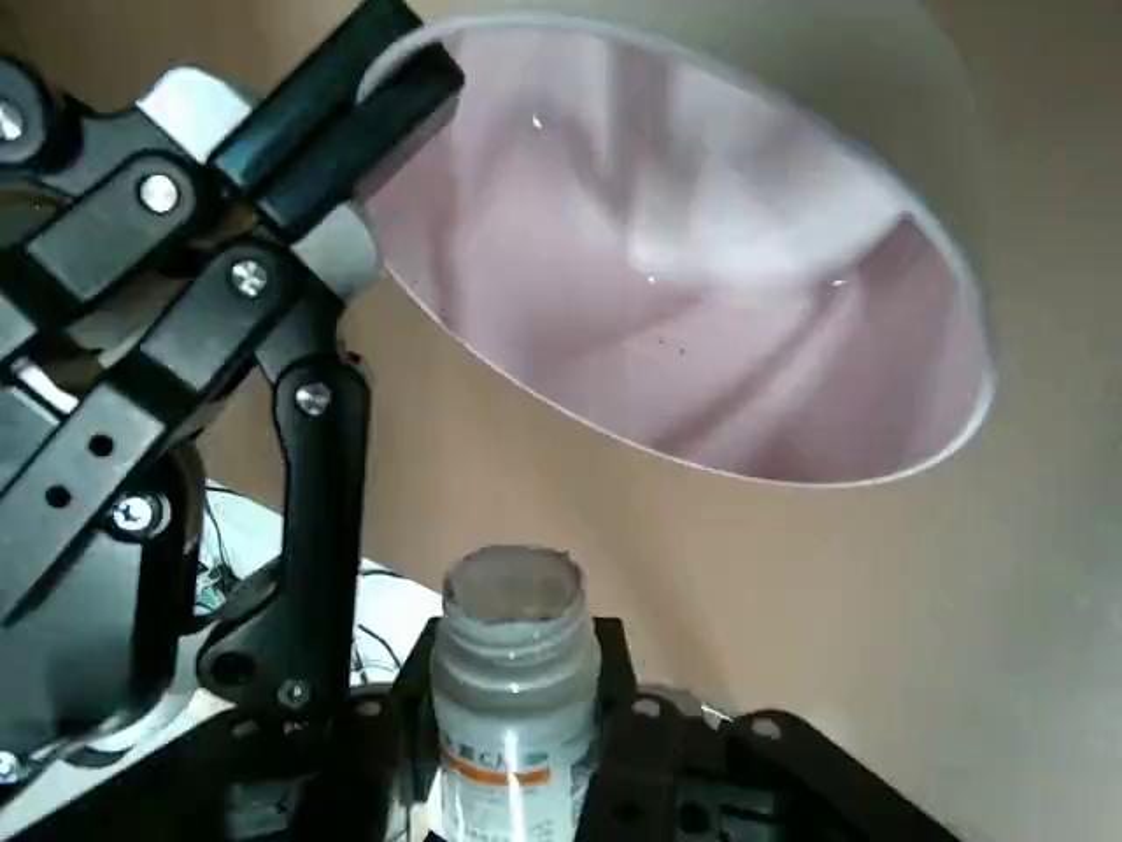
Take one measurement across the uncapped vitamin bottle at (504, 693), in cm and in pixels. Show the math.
Physical span: about 2.8 cm
Opposite edges: (433, 693), (596, 693)
Apparent span = 596 - 433 = 163 px
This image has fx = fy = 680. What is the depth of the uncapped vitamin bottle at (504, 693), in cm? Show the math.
Distance = focal length * physical span / apparent span = 680 * 2.8 / 163 = 11.7 cm
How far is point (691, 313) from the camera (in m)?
0.25
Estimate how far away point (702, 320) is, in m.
0.24
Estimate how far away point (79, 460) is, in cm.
11.0
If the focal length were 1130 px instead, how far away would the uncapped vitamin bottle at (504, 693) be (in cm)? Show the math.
Distance = focal length * physical span / apparent span = 1130 * 2.8 / 163 = 19.4 cm
